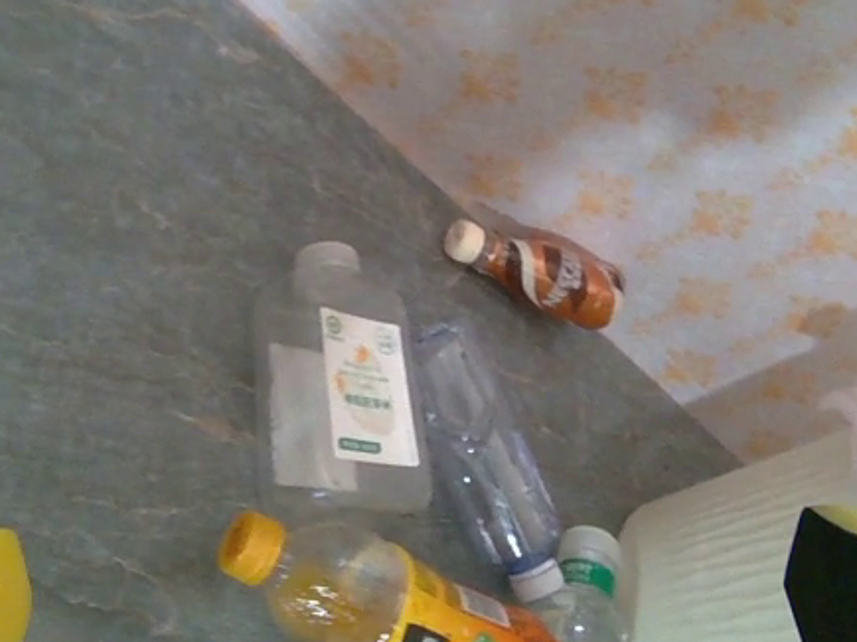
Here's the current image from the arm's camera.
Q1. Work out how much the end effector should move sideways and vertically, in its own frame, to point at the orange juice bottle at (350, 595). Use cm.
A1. left 2.5, then down 22.7

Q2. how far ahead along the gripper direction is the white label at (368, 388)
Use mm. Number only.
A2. 290

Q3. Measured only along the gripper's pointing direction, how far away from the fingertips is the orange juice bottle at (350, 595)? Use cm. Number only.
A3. 19.0

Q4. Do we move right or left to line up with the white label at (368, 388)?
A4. left

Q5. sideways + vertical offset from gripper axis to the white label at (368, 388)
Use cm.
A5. left 2.1, then down 17.9

